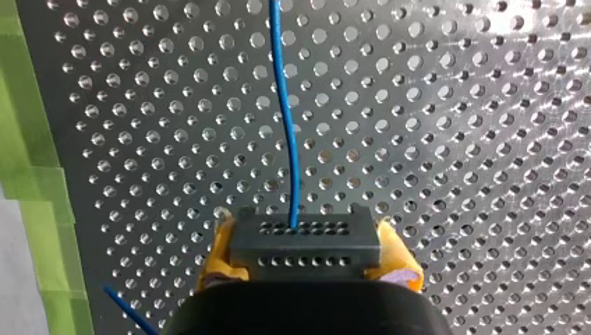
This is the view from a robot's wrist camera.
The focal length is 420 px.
Prompt: With the dark connector block near [304, 233] as zero, what's the depth of point [491, 115]? Reply in plain English.
Response: Just about 158 millimetres.

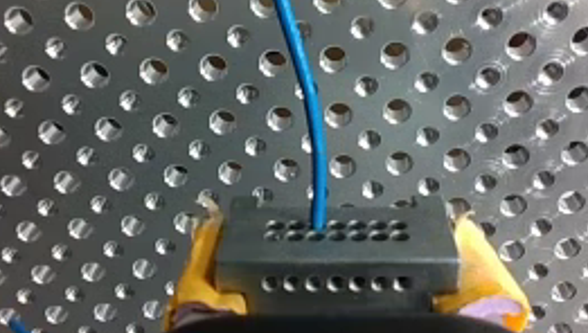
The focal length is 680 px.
Prompt: With the dark grey connector near [332, 241] as zero, what's the depth of point [174, 214]? Reply in plain English.
Response: Just about 137 millimetres.

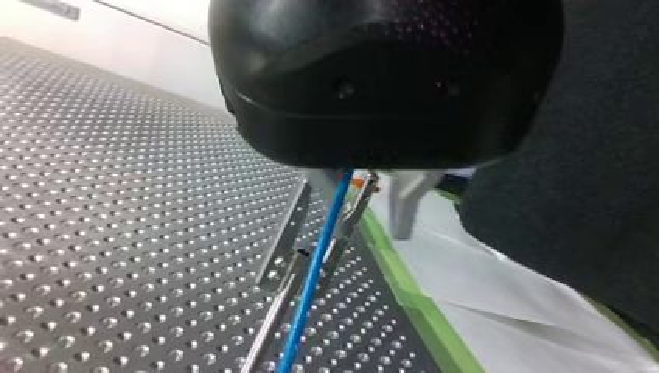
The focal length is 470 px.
Prompt: With the perforated table near [117, 193] as zero, what's the depth of point [605, 128]? Reply in plain English.
Response: Just about 291 millimetres.

